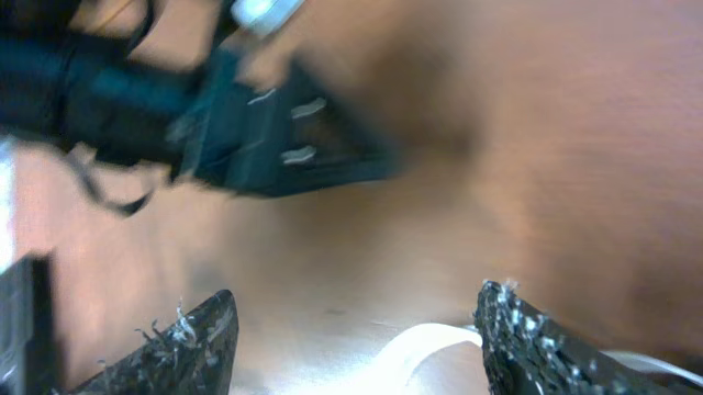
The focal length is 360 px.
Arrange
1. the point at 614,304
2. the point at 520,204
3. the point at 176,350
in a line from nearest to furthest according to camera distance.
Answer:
the point at 176,350 → the point at 614,304 → the point at 520,204

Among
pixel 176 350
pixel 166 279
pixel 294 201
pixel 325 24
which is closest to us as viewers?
pixel 176 350

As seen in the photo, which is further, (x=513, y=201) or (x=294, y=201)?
(x=294, y=201)

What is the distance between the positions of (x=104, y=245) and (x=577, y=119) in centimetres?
44.4

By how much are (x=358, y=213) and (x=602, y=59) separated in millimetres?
204

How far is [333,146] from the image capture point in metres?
0.185

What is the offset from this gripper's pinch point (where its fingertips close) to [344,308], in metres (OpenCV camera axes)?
(-0.003, 0.045, 0.158)

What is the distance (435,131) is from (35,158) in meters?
0.545

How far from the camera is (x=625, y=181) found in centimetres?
21.5

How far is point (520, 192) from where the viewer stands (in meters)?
0.236

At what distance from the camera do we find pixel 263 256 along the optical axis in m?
0.293

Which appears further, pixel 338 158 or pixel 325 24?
pixel 325 24

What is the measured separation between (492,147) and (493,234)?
0.064 meters

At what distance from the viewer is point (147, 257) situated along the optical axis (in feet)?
1.123

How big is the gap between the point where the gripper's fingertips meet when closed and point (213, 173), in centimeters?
10.3

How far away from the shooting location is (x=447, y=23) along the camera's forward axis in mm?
309

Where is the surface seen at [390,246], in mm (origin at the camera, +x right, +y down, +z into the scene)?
(30, 36, 256)

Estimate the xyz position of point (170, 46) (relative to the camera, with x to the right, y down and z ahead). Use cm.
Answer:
(-23.2, -19.6, 46.3)

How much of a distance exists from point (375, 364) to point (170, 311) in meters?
0.190

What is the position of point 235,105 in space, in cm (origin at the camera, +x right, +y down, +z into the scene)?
(-5.2, -4.1, 16.3)

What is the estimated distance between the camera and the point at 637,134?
0.222 m

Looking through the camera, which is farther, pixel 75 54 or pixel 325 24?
pixel 325 24

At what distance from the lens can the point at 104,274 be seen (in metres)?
0.356

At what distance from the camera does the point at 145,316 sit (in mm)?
317

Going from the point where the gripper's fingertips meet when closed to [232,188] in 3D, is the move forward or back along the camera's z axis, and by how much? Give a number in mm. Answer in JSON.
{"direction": "forward", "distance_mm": 67}

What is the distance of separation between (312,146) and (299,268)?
12.9 centimetres

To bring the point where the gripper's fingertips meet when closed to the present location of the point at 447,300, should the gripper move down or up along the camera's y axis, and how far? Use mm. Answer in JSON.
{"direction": "down", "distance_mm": 32}
